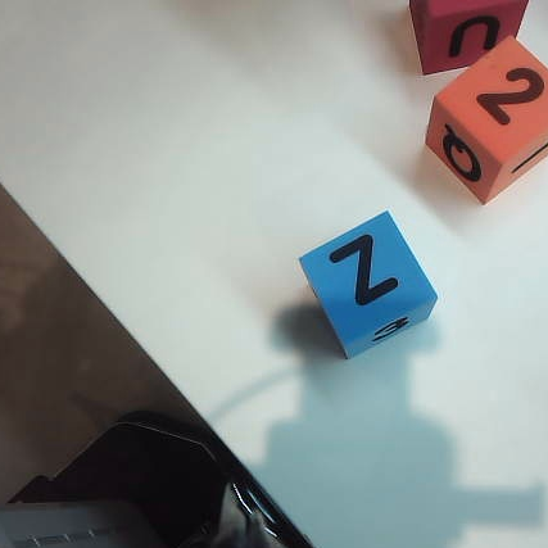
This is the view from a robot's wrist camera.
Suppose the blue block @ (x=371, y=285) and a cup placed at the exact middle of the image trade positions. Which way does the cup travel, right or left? Right.
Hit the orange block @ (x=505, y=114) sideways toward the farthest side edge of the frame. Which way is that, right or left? Left.
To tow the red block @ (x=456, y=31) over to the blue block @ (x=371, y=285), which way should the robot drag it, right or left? Left.
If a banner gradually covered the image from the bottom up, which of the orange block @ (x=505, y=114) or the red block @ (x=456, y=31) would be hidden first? The orange block.
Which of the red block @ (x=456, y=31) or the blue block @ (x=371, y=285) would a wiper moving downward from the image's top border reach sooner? The red block.
